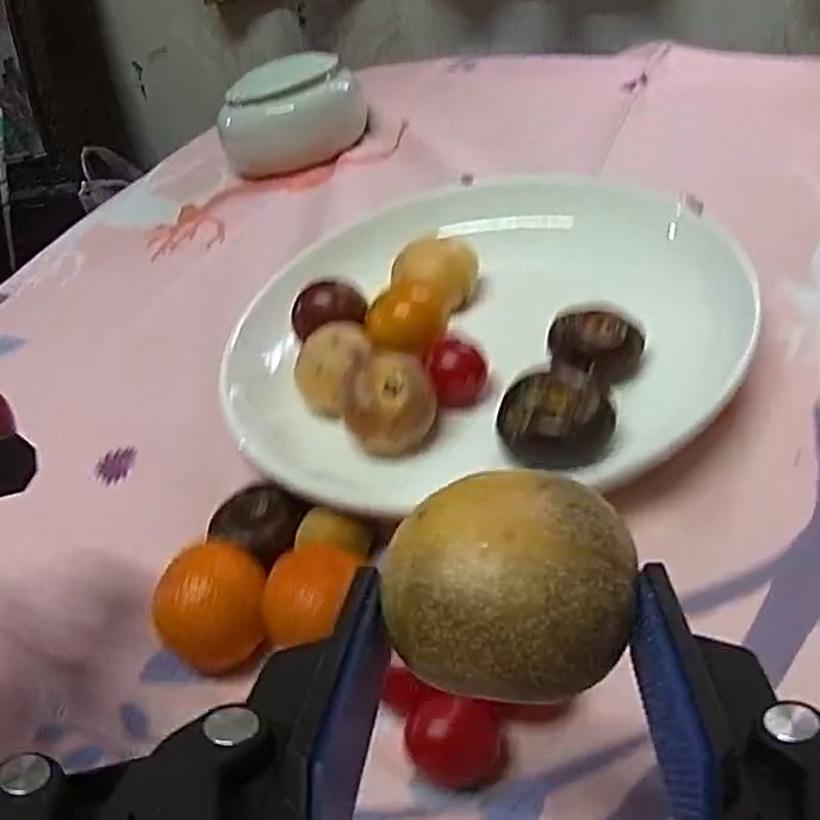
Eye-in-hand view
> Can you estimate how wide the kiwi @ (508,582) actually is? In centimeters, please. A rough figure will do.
~4cm
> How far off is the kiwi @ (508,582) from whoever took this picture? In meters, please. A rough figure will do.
~0.10m
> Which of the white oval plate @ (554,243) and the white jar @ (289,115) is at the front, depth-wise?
the white oval plate
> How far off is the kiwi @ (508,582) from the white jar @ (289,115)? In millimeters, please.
~577mm
